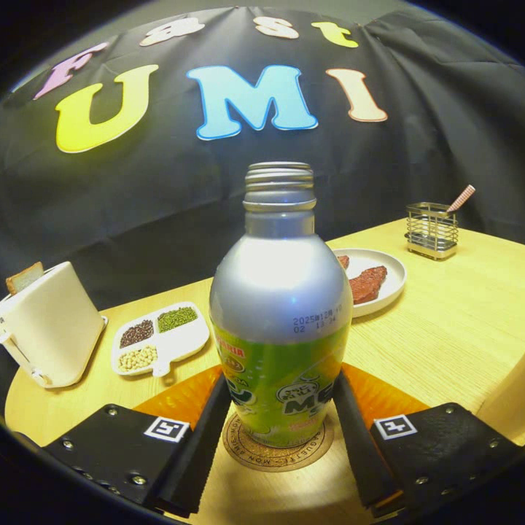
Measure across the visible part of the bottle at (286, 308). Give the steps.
Actual span: about 5.7 cm
Edges: (209, 295), (351, 319)
Span in the image = sqrt((351 - 209)^2 + (319 - 295)^2) = 144 px
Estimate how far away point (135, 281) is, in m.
0.47
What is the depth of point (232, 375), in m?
0.10
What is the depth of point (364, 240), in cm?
52.2
